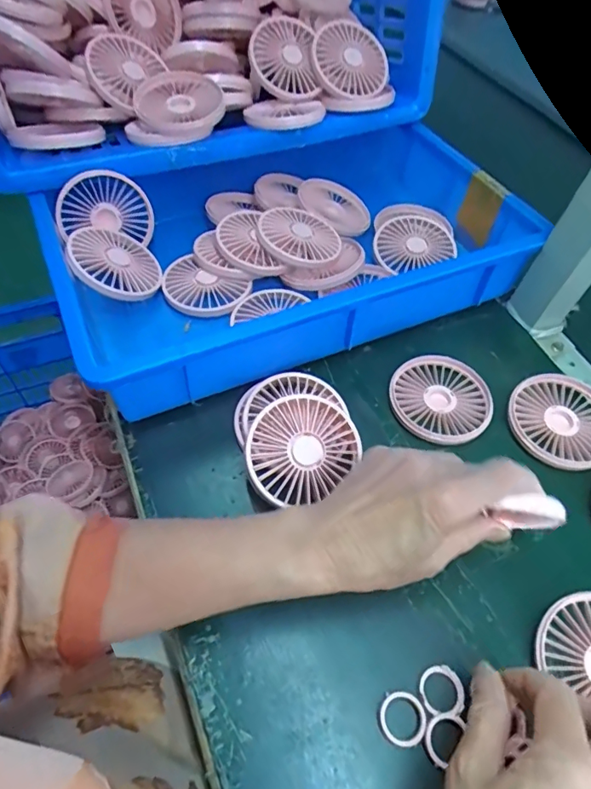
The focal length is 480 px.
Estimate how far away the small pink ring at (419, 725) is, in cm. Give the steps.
Edge pixels: (402, 691), (402, 748)
True span ≈ 3.5 cm
Span in pixels = 748 - 691 = 57 px
Depth = focal length * true span / span in pixels = 480 * 3.5 / 57 = 29.5 cm
